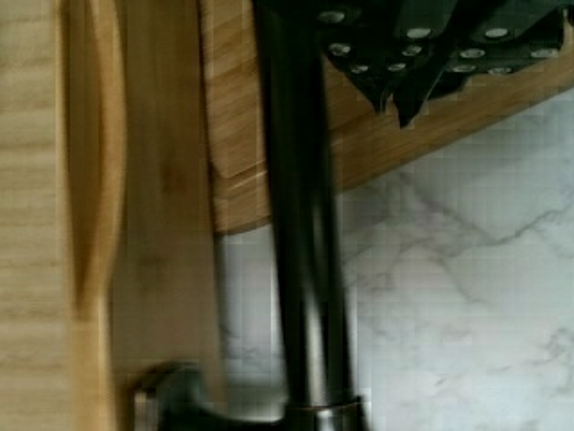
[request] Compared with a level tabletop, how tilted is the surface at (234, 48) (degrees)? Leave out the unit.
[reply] 3
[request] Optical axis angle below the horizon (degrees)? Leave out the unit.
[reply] 79
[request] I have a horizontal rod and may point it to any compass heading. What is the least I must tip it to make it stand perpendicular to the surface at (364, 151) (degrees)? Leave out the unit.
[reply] 67
